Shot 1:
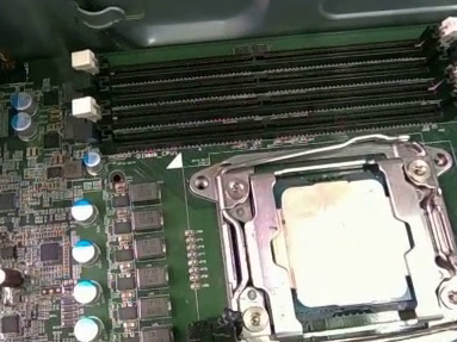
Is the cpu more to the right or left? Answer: right
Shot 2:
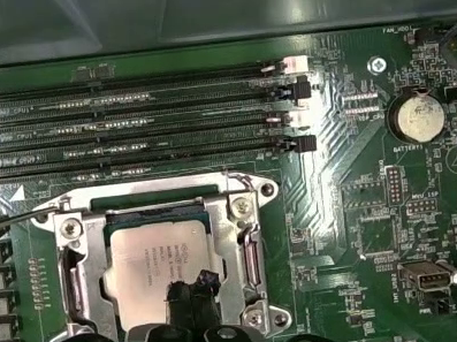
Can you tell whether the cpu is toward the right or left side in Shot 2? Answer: left
